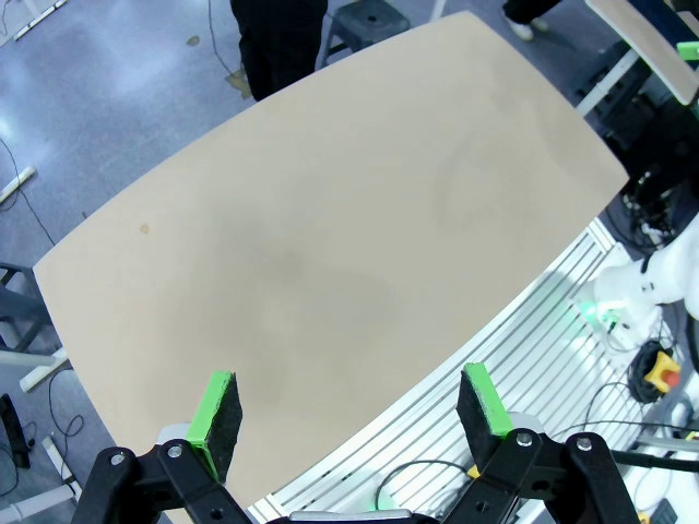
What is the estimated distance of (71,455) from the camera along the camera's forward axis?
126.7cm

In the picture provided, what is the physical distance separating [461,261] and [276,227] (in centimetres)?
32.7

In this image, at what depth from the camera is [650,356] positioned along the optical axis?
0.79m

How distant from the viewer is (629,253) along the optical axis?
174.1 centimetres

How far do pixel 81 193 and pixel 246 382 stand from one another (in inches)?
61.79

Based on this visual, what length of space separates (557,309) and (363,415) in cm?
52.2

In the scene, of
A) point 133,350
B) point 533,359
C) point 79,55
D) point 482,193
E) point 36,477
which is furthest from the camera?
point 79,55

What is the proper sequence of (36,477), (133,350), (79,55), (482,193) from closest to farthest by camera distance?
(133,350) < (482,193) < (36,477) < (79,55)

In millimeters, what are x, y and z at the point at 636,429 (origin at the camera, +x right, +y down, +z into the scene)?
(734, 409, 761)

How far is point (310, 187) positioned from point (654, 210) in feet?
6.73

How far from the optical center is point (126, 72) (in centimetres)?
176.8

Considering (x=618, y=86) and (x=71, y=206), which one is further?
(x=618, y=86)

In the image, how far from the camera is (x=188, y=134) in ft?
5.51

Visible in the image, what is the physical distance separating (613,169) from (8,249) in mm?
2448

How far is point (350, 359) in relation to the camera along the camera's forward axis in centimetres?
62.4

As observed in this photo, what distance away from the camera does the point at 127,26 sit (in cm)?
186.7

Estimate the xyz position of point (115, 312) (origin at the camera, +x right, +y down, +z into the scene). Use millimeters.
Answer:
(-408, 76, 609)

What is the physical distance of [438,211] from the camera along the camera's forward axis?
0.70m

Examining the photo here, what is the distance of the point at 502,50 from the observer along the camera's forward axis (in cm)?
83.3

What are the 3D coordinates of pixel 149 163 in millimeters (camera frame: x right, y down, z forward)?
(-919, -489, 1629)

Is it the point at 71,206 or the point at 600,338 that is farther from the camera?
the point at 71,206

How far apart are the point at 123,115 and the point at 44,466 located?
1.75 m
